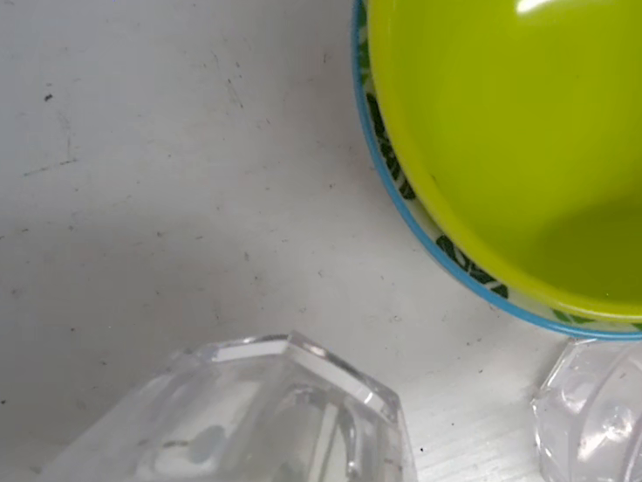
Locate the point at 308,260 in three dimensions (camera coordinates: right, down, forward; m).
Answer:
(-0.003, 0.007, 0.209)

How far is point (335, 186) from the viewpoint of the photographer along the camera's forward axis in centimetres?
21.0

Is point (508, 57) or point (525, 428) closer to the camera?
point (508, 57)

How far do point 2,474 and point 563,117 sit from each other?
8.09 inches

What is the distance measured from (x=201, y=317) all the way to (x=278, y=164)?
0.181ft

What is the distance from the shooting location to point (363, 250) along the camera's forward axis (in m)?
0.21

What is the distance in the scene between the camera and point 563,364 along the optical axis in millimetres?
200

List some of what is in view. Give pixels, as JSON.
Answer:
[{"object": "leaf-patterned bowl", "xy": [377, 158]}]

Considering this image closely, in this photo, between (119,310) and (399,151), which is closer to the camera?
(399,151)

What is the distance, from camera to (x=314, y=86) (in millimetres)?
214

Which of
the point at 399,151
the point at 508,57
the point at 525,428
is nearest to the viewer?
the point at 399,151

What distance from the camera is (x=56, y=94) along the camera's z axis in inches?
8.57

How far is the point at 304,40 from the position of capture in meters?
0.21

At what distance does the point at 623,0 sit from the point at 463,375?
0.390 ft

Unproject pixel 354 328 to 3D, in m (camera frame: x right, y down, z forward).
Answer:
(0.013, 0.029, 0.206)

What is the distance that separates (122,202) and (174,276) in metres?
0.03

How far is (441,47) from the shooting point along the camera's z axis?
0.458 ft

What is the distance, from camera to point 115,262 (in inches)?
8.37
